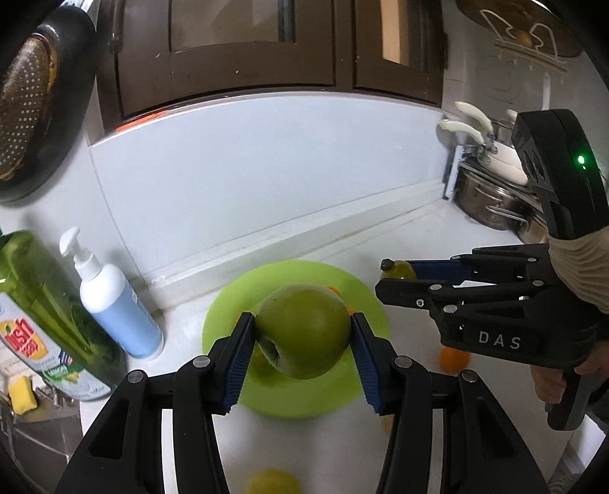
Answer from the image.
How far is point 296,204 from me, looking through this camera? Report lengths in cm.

35.0

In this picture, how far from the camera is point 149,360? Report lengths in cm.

23.2

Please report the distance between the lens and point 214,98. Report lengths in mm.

243

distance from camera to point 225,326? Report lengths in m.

0.268

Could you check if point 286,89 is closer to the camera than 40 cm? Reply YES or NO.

YES

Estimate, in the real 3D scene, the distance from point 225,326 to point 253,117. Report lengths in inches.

10.0

